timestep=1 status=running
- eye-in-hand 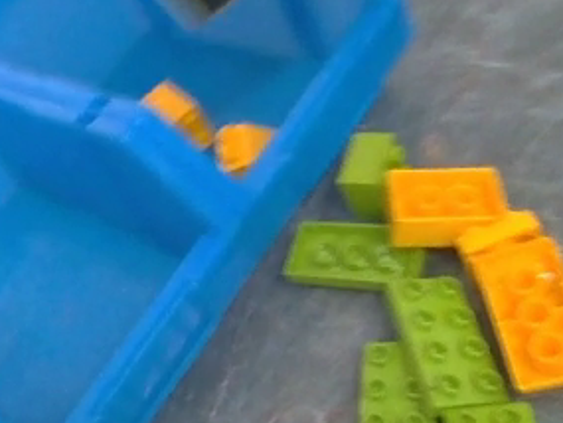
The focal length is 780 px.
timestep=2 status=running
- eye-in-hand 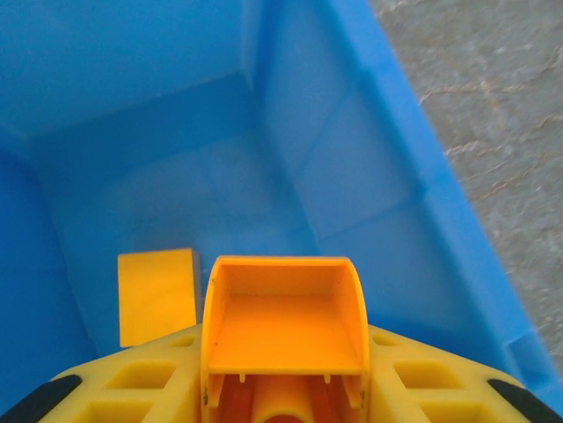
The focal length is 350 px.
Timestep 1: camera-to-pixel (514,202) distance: 39.1 centimetres.
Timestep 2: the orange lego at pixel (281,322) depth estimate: 8.0 centimetres.
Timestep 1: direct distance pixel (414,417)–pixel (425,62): 21.9 centimetres.
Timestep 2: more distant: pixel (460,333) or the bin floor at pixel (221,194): The bin floor at pixel (221,194).
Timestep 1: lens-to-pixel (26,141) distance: 43.2 centimetres.
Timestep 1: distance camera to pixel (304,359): 37.7 centimetres.
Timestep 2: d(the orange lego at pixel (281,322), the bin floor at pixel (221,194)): 12.2 centimetres.
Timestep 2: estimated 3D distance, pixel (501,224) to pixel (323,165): 13.9 centimetres.
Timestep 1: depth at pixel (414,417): 33.1 centimetres.
